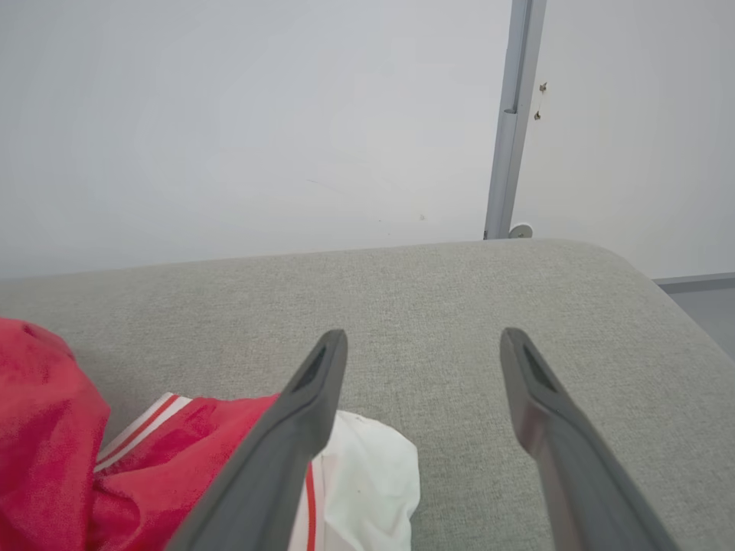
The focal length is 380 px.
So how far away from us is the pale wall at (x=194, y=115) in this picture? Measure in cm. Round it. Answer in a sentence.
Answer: Relative to the camera, the pale wall at (x=194, y=115) sits at a depth of 47cm.
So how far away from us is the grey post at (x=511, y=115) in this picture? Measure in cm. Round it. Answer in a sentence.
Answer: Looking through the camera, the grey post at (x=511, y=115) is about 54cm away.
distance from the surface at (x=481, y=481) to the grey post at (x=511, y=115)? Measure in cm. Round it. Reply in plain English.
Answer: Straight-line distance, the surface at (x=481, y=481) to the grey post at (x=511, y=115): 51cm.
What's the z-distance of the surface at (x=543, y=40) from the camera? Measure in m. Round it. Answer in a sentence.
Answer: From the lens, the surface at (x=543, y=40) is about 0.49m away.
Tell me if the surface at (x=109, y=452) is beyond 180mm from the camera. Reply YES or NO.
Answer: YES
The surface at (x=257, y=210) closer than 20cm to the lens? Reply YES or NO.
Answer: NO
